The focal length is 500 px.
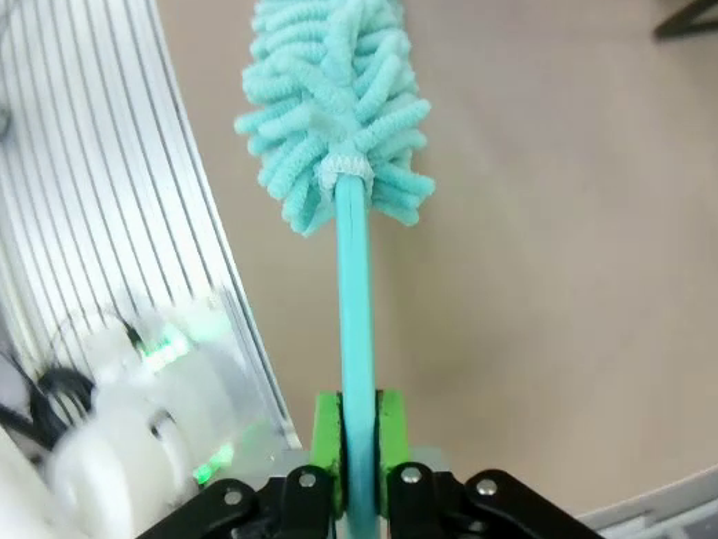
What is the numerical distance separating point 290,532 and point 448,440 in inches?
13.58

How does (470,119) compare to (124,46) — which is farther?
(124,46)

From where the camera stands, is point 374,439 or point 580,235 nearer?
point 374,439

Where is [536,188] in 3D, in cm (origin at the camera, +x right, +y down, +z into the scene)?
(13.1, -5.9, 35.1)

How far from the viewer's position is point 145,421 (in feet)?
1.420

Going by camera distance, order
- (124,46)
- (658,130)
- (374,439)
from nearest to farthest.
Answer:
(374,439)
(658,130)
(124,46)

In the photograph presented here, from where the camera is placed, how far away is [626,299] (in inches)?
13.64

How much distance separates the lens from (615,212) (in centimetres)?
33.8

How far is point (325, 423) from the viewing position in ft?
0.406

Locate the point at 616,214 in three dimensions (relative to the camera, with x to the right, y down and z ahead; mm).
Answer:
(191, -41, 338)

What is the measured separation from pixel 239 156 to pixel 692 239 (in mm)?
368

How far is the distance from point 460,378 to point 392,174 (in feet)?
0.882

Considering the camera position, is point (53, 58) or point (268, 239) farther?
point (53, 58)

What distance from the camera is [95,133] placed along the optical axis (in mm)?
570

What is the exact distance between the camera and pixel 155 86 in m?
0.541

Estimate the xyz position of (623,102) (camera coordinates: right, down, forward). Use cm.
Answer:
(19.7, -12.2, 32.2)

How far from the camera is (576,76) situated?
0.327 metres

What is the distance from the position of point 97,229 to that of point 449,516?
623 millimetres

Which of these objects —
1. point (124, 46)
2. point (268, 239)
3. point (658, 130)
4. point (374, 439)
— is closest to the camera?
point (374, 439)

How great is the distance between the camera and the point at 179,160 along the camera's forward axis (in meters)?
0.554

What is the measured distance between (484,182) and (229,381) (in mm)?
350

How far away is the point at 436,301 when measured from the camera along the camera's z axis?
38.6 centimetres

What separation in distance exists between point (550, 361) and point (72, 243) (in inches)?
23.48
